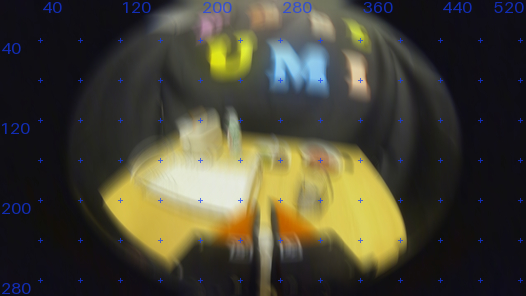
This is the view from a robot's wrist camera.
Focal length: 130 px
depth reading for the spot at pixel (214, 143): 57 cm
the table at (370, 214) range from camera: 28 cm
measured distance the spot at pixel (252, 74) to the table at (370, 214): 89 cm
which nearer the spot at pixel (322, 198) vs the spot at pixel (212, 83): the spot at pixel (322, 198)
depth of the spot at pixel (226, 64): 60 cm
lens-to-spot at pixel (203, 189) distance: 36 cm
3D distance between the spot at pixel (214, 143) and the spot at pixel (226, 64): 54 cm
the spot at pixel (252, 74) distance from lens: 63 cm
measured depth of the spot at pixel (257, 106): 72 cm
